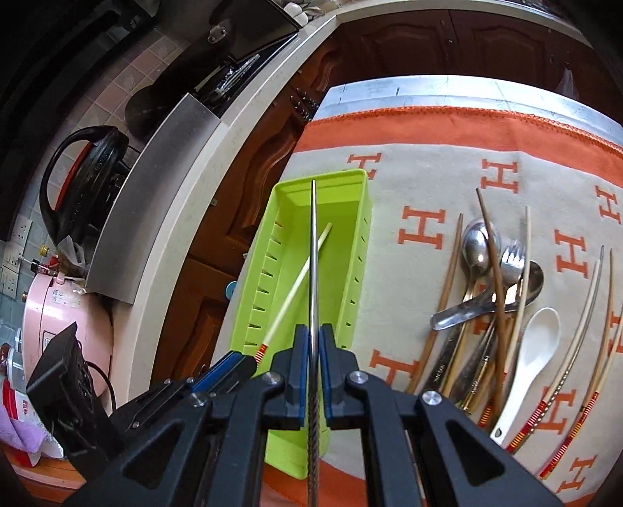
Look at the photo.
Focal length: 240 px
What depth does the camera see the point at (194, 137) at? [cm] 31.7 centimetres
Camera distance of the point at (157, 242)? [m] 0.299 metres
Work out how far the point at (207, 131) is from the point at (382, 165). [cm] 29.7 centimetres
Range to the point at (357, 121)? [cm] 31.0 centimetres
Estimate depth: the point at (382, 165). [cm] 26.3 centimetres
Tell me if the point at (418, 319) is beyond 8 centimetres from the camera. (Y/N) Y
